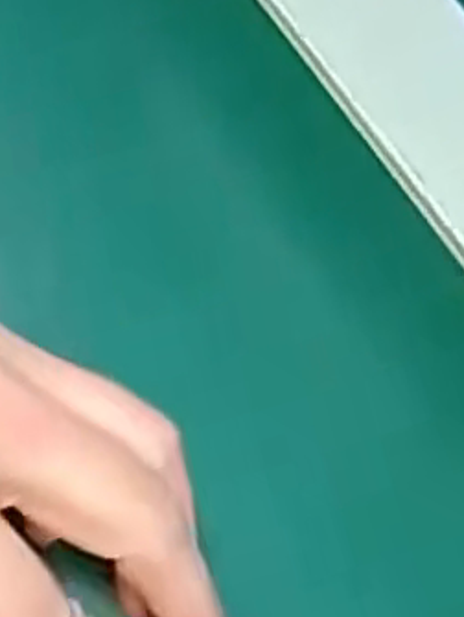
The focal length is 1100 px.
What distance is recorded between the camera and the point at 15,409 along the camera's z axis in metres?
0.206

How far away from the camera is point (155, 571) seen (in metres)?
0.216

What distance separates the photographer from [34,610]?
20.2 centimetres

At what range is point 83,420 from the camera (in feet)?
0.709

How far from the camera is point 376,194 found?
0.431 metres

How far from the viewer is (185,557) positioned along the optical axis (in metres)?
0.216

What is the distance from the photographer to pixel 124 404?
0.742 ft
